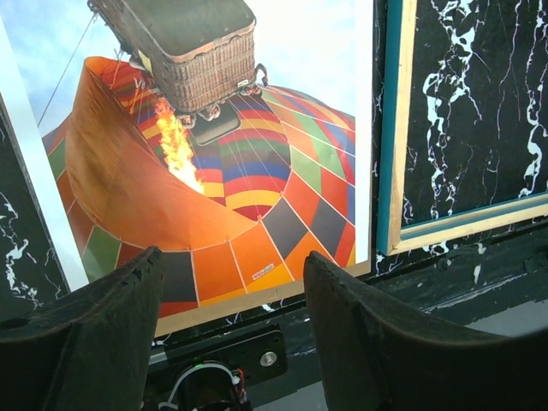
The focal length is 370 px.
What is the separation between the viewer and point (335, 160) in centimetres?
36.1

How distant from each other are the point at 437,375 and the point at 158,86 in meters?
0.28

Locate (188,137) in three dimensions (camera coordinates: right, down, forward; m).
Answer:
(-0.071, -0.057, 0.304)

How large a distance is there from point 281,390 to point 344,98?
0.35 m

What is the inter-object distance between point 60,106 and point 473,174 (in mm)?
428

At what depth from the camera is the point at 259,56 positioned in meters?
0.30

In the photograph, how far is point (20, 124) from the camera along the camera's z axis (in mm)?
253

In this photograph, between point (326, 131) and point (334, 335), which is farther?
point (326, 131)

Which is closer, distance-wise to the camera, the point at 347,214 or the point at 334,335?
the point at 334,335

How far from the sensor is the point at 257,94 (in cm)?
31.3

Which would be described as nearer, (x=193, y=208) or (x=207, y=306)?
(x=193, y=208)

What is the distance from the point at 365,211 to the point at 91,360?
35.0 centimetres

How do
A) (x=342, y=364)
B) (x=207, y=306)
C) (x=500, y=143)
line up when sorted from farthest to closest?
(x=500, y=143) > (x=207, y=306) > (x=342, y=364)

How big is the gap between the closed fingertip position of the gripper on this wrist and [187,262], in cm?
20.7

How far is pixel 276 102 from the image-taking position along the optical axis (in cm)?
32.1

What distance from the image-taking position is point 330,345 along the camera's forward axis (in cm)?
10.7

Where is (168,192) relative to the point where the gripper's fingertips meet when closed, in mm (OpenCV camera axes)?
(-74, -31, 164)

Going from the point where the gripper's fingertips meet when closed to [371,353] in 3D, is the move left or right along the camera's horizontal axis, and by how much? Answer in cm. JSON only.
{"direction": "right", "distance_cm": 3.6}

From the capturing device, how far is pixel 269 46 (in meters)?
0.30

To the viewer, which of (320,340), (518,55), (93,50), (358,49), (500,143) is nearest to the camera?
(320,340)

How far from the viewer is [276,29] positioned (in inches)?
11.81

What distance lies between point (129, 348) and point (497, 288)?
0.56 metres

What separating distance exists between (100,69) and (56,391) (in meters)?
0.26

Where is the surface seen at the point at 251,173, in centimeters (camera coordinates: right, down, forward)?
(-2.1, -2.9, 33.5)

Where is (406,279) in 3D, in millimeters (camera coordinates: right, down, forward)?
(160, 90, 467)

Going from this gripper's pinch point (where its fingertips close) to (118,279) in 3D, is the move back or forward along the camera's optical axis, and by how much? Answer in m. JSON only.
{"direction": "back", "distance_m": 0.047}

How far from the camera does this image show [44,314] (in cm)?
7.6
